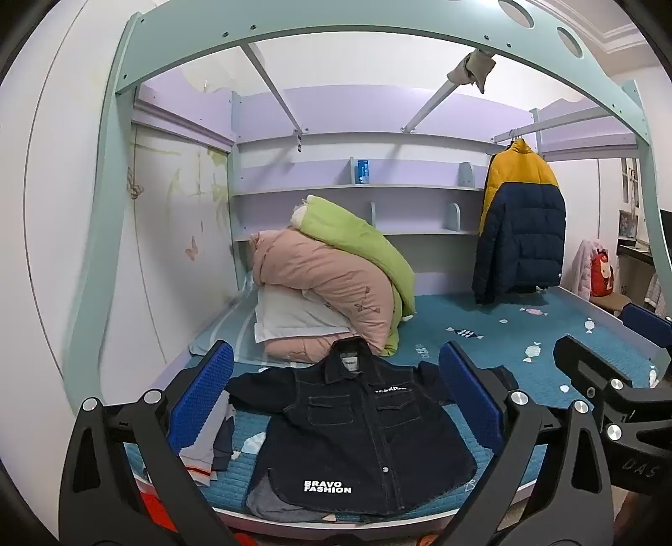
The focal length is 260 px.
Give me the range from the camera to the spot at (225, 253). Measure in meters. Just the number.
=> 1.268
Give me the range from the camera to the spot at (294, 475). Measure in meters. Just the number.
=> 0.427
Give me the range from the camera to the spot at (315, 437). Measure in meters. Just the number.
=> 0.546
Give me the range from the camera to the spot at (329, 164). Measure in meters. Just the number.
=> 1.299
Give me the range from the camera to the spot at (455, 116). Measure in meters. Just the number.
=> 1.183
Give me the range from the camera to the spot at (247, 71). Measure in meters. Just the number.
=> 1.139
